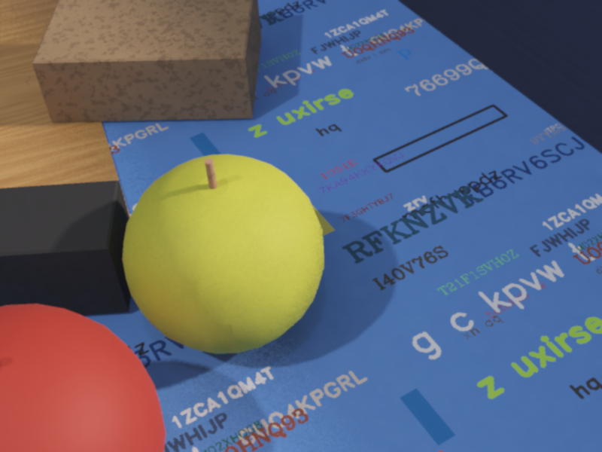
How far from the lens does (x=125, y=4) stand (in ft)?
1.239

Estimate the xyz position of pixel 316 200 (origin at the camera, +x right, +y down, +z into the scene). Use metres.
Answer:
(0.006, -0.010, 0.334)

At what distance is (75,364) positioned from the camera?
0.208 m

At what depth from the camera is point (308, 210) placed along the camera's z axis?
0.266 m

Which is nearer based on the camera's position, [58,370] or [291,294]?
[58,370]

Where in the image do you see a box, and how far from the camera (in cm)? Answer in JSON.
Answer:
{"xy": [150, 60], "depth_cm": 34.8}

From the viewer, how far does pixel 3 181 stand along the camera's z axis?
0.350 meters

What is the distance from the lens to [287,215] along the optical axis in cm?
25.6

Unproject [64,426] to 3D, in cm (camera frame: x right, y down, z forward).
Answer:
(-5.5, 4.6, 19.8)

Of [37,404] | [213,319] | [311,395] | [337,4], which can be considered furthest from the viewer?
[337,4]

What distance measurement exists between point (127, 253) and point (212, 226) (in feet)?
0.106

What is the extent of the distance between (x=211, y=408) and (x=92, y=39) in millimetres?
173

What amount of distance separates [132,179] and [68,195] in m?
0.058

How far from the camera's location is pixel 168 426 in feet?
0.880

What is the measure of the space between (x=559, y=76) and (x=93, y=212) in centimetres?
53.7

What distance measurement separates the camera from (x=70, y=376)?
20.5cm

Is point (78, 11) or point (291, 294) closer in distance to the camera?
point (291, 294)

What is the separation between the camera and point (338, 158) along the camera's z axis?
0.351 m
